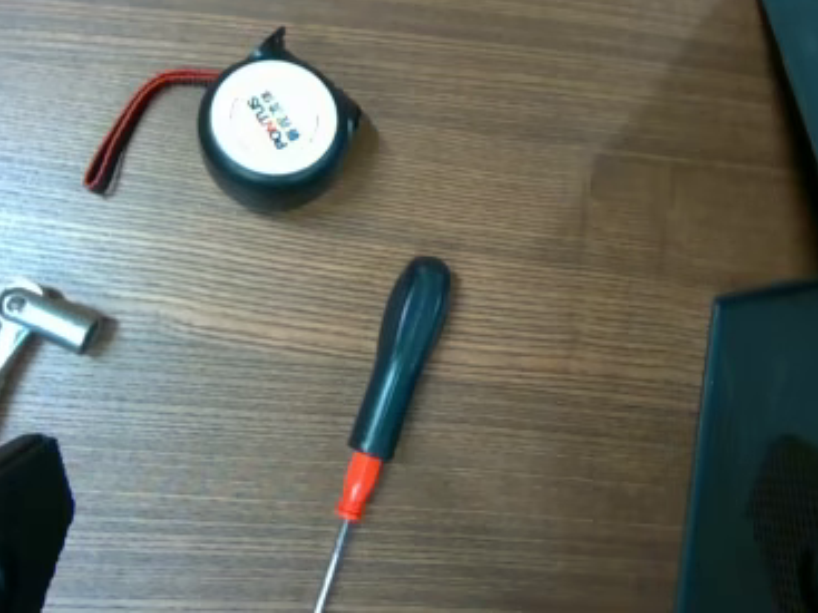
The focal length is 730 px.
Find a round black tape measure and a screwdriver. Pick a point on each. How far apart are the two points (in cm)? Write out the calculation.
Round black tape measure: at (277, 121), depth ≈ 25.7 cm
Screwdriver: at (417, 308), depth ≈ 26.8 cm
Gap in the image plane ≈ 8.4 cm
Depth gap = 26.8 − 25.7 = 1.1 cm
Total distance = √(gap in the image plane² + depth gap²) = √(8.4² + 1.1²) = 8.5 cm
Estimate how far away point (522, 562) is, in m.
0.273
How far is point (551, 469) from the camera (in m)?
0.282
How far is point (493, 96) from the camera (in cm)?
31.1
